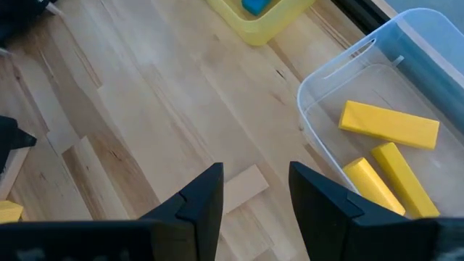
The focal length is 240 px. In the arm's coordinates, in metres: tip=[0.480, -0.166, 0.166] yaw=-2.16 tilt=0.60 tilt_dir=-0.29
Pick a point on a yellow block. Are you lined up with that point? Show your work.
Yellow block: pixel (409, 130)
Where the gripper would land if lowered vertically: (273, 177)
Gap right in the image ≈ 0.139 m
Gap up in the image ≈ 0.047 m
Image right, in the arm's axes = (cos(yaw), sin(yaw)) = (cos(-2.16), sin(-2.16)) = (-0.556, -0.831)
Image up, in the arm's axes = (-sin(yaw), cos(yaw)) = (0.831, -0.556)
Move = gap right × image right + gap up × image up = 0.139 × (-0.556, -0.831) + 0.047 × (0.831, -0.556) = (-0.038, -0.142) m
New position = tip + move = (0.480, -0.166) + (-0.038, -0.142) = (0.442, -0.308) m
Length of the move = √((-0.038)² + (-0.142)²) = 0.147 m
Lined up (within 0.02 m)? 0.147 ≥ 0.02, so no
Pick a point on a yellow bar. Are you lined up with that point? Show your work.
Yellow bar: pixel (373, 188)
Where the gripper would land if lowered vertically: (273, 177)
Gap right in the image ≈ 0.097 m
Gap up in the image ≈ -0.011 m
Image right, in the arm's axes = (cos(yaw), sin(yaw)) = (cos(-2.16), sin(-2.16)) = (-0.556, -0.831)
Image up, in the arm's axes = (-sin(yaw), cos(yaw)) = (0.831, -0.556)
Move = gap right × image right + gap up × image up = 0.097 × (-0.556, -0.831) + (-0.011) × (0.831, -0.556) = (-0.063, -0.074) m
New position = tip + move = (0.480, -0.166) + (-0.063, -0.074) = (0.417, -0.240) m
Length of the move = √((-0.063)² + (-0.074)²) = 0.097 m
Lined up (within 0.02 m)? 0.097 ≥ 0.02, so no
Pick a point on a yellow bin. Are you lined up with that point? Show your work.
Yellow bin: pixel (257, 28)
Where the gripper would land if lowered vertically: (273, 177)
Gap right in the image ≈ -0.011 m
Gap up in the image ≈ 0.157 m
Image right, in the arm's axes = (cos(yaw), sin(yaw)) = (cos(-2.16), sin(-2.16)) = (-0.556, -0.831)
Image up, in the arm's axes = (-sin(yaw), cos(yaw)) = (0.831, -0.556)
Move = gap right × image right + gap up × image up = -0.011 × (-0.556, -0.831) + 0.157 × (0.831, -0.556) = (0.137, -0.078) m
New position = tip + move = (0.480, -0.166) + (0.137, -0.078) = (0.617, -0.244) m
Length of the move = √(0.137² + (-0.078)²) = 0.158 m
Lined up (within 0.02 m)? 0.158 ≥ 0.02, so no
